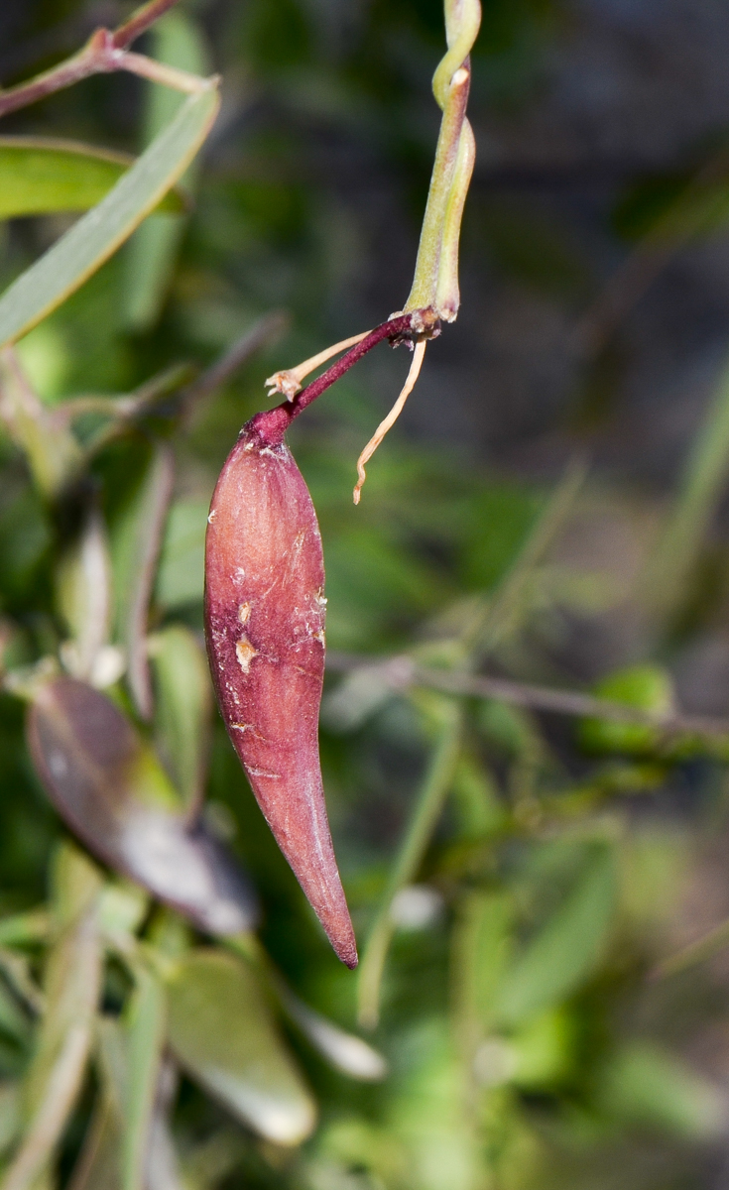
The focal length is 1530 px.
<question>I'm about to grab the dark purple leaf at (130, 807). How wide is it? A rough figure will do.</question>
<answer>12 millimetres</answer>
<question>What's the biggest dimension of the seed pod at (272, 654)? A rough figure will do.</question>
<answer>48 millimetres</answer>
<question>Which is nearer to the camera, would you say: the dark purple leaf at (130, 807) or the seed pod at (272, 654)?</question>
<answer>The seed pod</answer>
